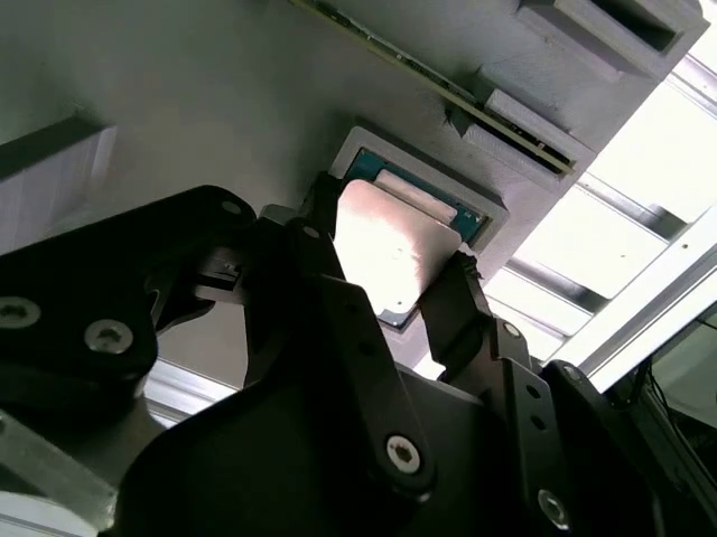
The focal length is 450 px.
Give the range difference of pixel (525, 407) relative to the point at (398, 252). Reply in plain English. About -2.4 inches.
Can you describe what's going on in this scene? A black mechanical gripper is positioned around a shiny metal-topped part sitting in a grey recessed holder. A thin circuit board stands on edge in a slotted holder nearby, on the same grey surface. Bright silvery metal rails or slats run beyond the edge of that surface.
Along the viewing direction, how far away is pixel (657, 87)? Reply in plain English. About 5.2 inches.
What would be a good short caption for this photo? Robot gripper reaching for a metal-topped component
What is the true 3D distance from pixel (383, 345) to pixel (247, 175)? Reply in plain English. About 3.7 inches.
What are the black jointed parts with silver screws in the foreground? The robot gripper's fingers
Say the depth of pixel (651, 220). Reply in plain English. The depth is 6.4 inches.
